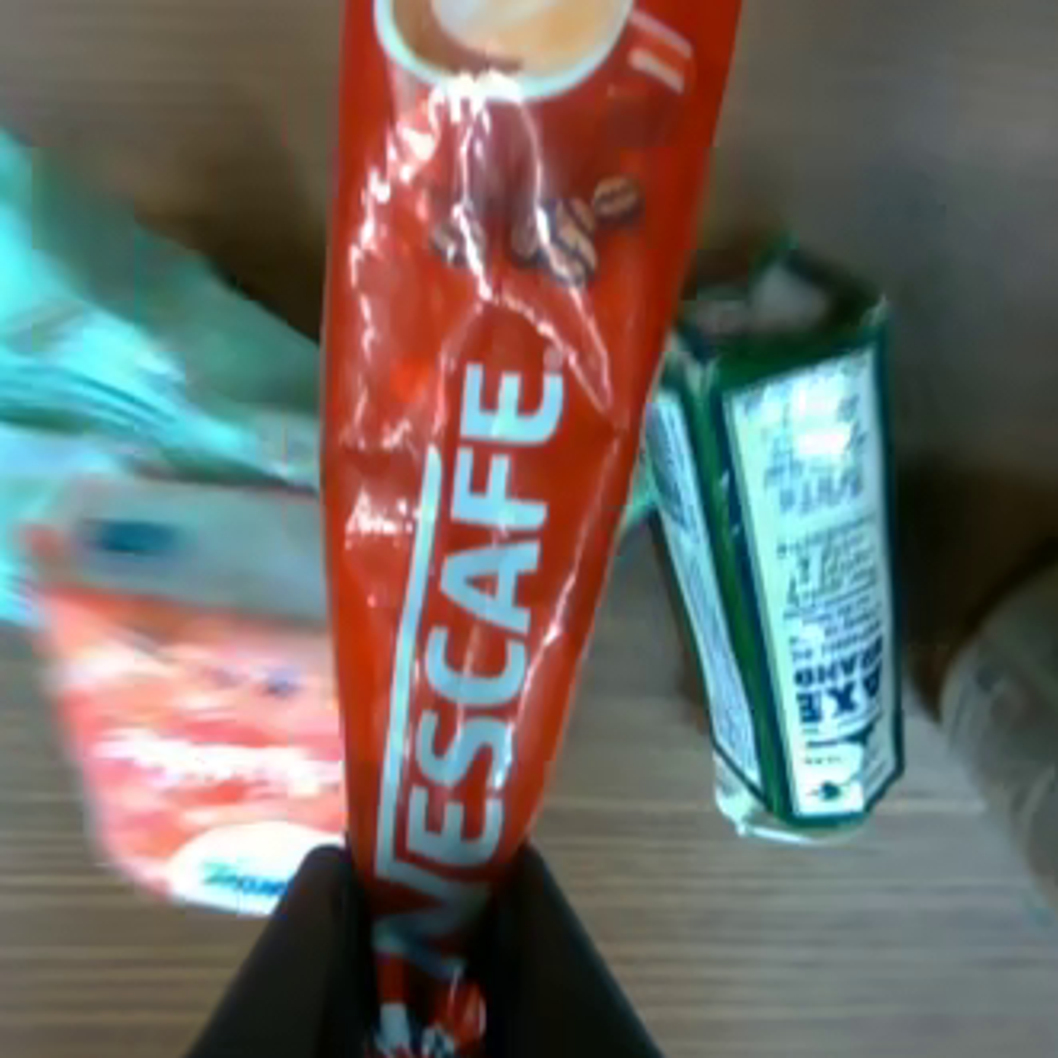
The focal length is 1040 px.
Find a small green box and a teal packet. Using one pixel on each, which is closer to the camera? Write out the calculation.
Small green box: pixel (800, 551), depth ≈ 15.9 cm
Teal packet: pixel (23, 359), depth ≈ 12.9 cm
Compare the depths: 12.9 < 15.9
Answer: teal packet
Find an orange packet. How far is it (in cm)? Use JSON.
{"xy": [171, 739], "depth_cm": 14.4}
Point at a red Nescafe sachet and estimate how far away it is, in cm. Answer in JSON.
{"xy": [487, 487], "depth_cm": 6.4}
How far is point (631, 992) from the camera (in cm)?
26.3
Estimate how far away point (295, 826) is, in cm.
15.1
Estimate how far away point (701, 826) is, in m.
0.23
